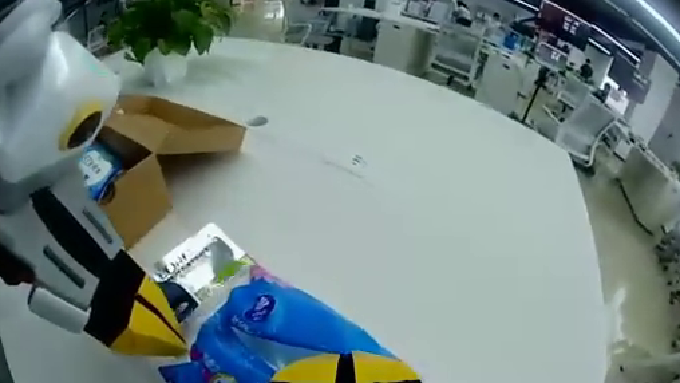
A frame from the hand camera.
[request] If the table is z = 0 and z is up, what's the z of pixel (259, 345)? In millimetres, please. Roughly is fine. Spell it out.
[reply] One hundred sixteen millimetres.
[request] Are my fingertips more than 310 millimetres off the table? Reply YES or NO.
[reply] NO.
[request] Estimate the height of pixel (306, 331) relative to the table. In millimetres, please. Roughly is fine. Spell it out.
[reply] One hundred twenty-seven millimetres.
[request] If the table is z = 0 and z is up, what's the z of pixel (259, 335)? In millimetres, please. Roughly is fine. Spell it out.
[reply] One hundred eighteen millimetres.
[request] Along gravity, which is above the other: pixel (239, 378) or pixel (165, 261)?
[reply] Pixel (239, 378).
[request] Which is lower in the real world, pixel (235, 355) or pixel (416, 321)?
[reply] Pixel (416, 321).
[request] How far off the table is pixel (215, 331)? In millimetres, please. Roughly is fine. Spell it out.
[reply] One hundred seven millimetres.
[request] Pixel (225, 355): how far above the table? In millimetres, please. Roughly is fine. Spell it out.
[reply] One hundred seven millimetres.
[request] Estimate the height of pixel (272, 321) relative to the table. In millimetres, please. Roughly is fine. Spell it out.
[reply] One hundred twenty-two millimetres.
